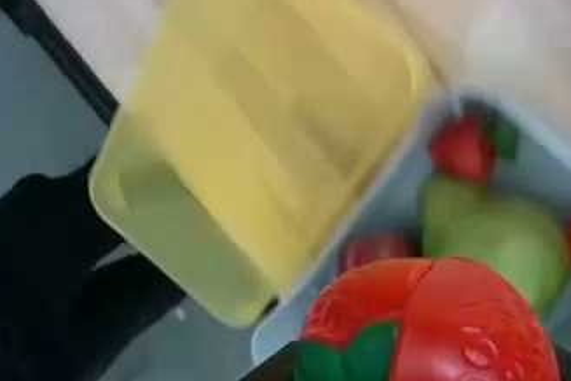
> Looking at this photo, what's the depth of the red pepper at (463, 154)? Tell me briefly.
29.0 centimeters from the camera.
> will need to grip the red pepper at (463, 154), how wide is it
Tell me briefly.
2.9 centimeters or so.
